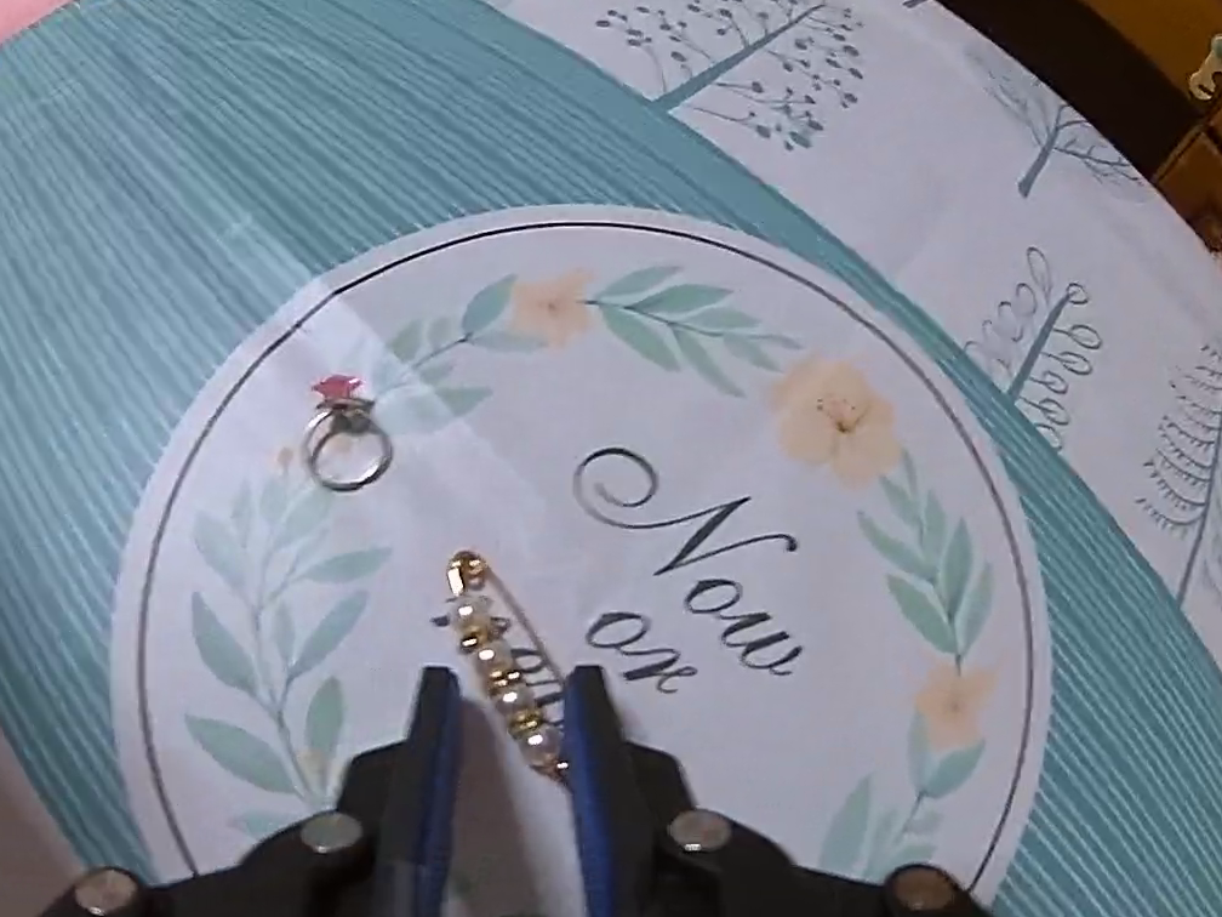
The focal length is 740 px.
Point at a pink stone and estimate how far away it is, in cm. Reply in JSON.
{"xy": [347, 438], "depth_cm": 15.1}
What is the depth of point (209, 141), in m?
0.183
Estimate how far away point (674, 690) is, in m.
0.135
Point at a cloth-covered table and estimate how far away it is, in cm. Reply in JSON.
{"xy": [1114, 693], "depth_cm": 13.5}
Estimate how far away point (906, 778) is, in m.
0.129
